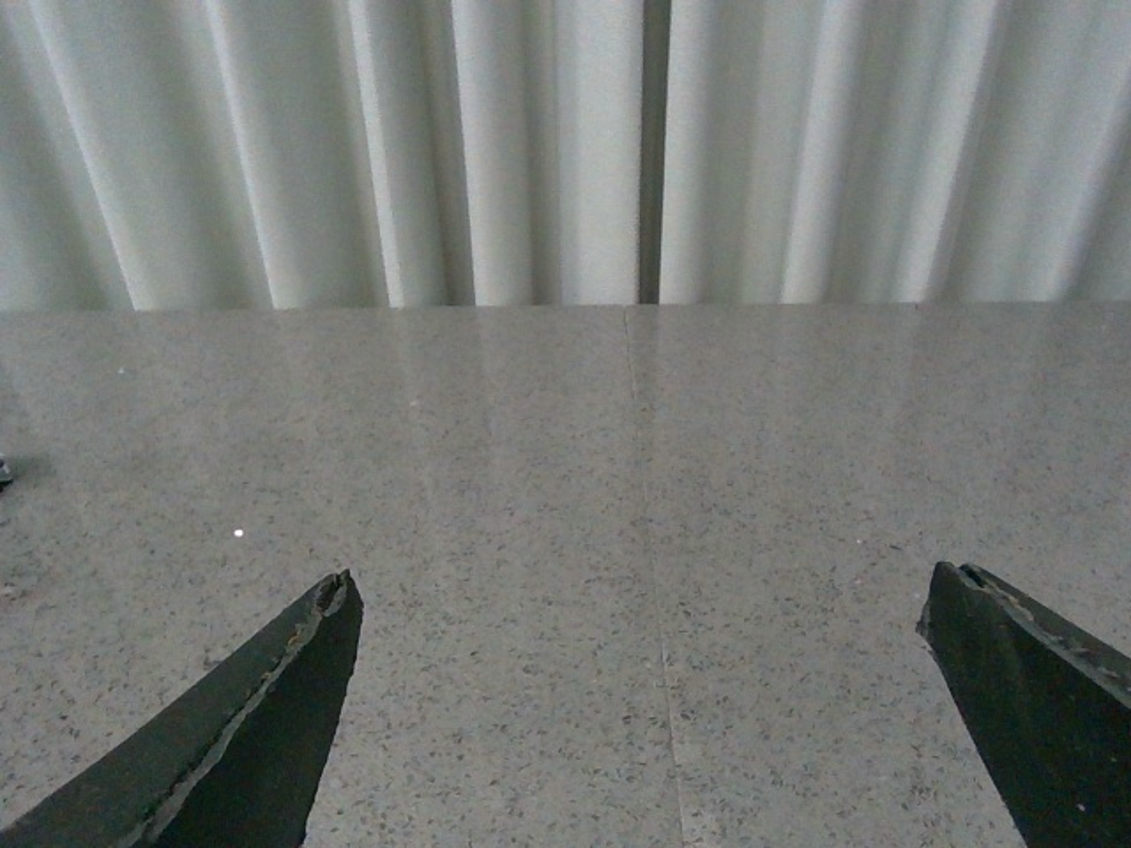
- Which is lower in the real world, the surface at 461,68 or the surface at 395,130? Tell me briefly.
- The surface at 395,130 is lower.
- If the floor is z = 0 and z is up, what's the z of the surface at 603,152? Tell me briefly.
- It's 13.3 cm up.
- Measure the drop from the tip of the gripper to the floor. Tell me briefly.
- The tips are 16.8 cm up.
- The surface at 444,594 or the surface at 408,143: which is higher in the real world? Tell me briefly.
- The surface at 408,143 is higher.
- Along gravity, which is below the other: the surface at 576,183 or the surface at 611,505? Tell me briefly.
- The surface at 611,505 is lower.
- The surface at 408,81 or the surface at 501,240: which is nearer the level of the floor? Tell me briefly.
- It's the surface at 501,240.
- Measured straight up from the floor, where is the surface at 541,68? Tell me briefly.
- Its height is 20.0 cm.
